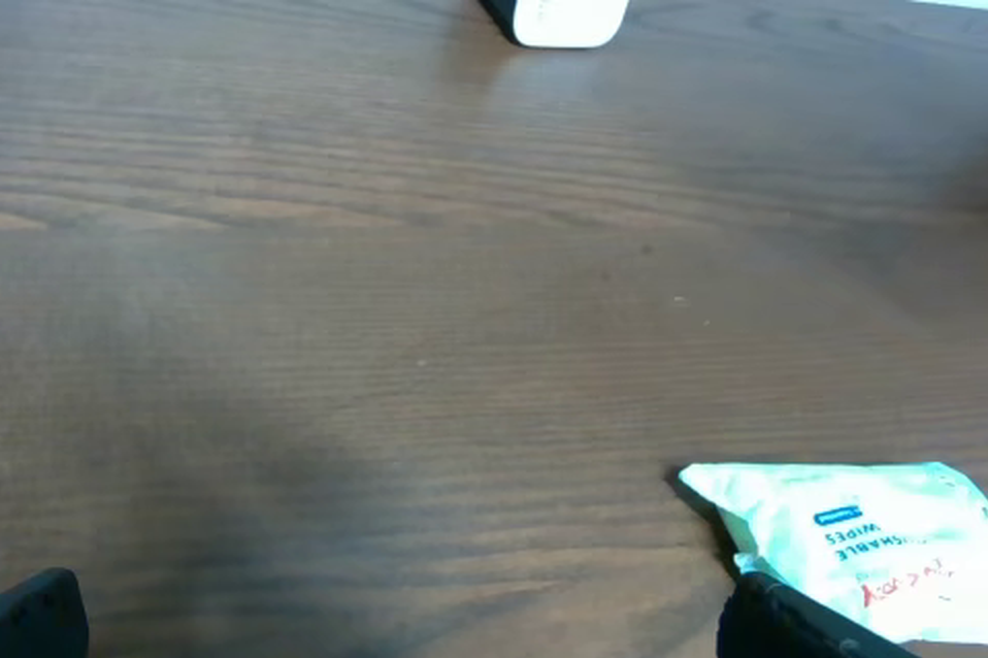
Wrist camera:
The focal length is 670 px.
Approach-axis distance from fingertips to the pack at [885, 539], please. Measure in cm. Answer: 10.7 centimetres
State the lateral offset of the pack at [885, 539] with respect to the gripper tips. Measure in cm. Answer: right by 16.6 centimetres
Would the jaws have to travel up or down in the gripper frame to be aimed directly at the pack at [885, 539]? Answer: down
